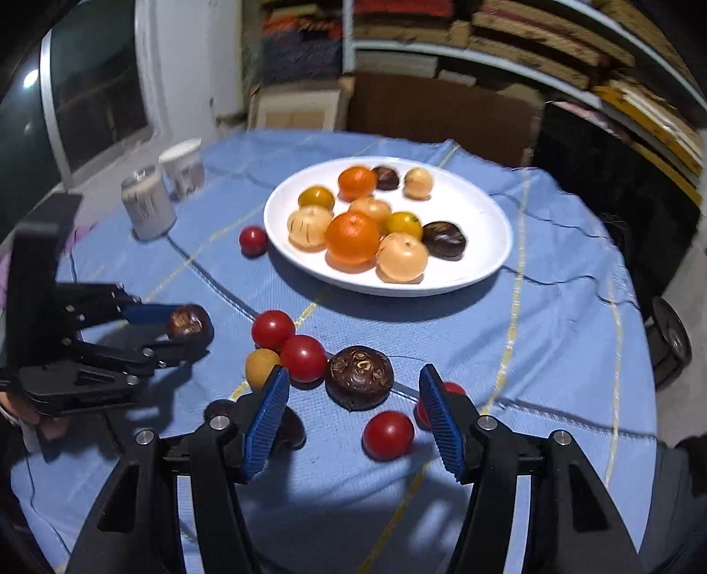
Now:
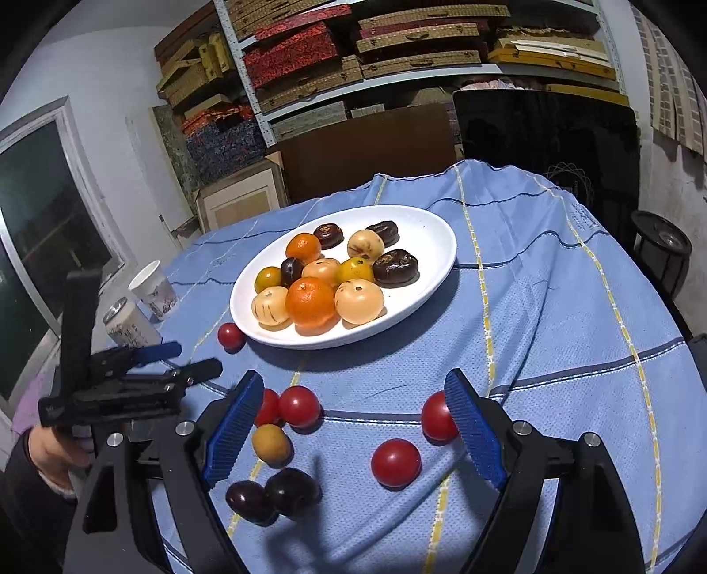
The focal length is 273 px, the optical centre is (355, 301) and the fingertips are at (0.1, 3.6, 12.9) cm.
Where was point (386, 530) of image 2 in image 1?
[356, 499]
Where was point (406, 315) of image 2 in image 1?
[442, 292]
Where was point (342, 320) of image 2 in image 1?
[377, 269]
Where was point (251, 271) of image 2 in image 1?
[297, 183]
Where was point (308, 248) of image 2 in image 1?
[364, 183]
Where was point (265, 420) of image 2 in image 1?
[268, 345]
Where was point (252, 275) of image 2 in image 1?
[297, 187]
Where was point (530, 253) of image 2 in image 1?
[569, 287]
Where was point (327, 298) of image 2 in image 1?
[372, 241]
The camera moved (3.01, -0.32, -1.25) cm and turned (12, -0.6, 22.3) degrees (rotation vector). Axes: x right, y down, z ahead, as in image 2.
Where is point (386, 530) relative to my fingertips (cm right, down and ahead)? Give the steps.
In image 1: (356, 499)
Lens distortion: too large to triangulate
Estimated depth ~ 11.0 cm
Right of the camera ~ 1.8 cm
Down from the camera ~ 12.7 cm
Offset = (right, down, depth) - fingertips = (1.8, 12.7, 11.0) - (0.1, 3.6, 12.9) = (1.7, 9.1, -1.9) cm
Would the fingertips close on that exact spot? no
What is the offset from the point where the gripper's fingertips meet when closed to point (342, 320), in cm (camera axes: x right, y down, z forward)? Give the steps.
In image 1: (377, 269)
Lens distortion: small
Corrected for the turn = (377, 269) rotated by (-12, 0.6, -22.3) degrees = (377, 318)
Disparity in x = 377 - 342 = 35 px
Pixels from centre = 377 - 355 = 22 px
Depth = (focal length * move right - pixels from centre * move ahead) / disparity = (273 * 3.01 - 22 * (-1.25)) / 35 = (821.73 - (-27.5)) / 35 = 849.23 / 35 = 24.3 cm
Right of the camera = (x - centre x) * depth / focal length = (342 - 355) * 24.3 / 273 = -1.2 cm
Down from the camera = (y - centre y) * depth / focal length = (320 - 301) * 24.3 / 273 = 1.7 cm
Offset = (right, down, depth) - fingertips = (-1.2, 1.7, 24.3) - (0.1, 3.6, 12.9) = (-1.3, -1.9, 11.4) cm
Would the fingertips close on that exact spot? no
